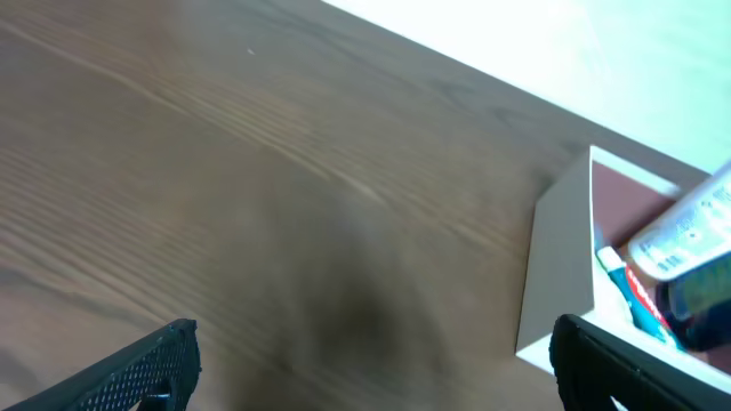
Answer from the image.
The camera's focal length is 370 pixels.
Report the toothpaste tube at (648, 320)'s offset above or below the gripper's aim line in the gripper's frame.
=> Down 16.9 centimetres.
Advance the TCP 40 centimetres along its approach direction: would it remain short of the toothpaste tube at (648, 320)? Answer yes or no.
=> No.
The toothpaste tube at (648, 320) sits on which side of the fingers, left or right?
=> Right.
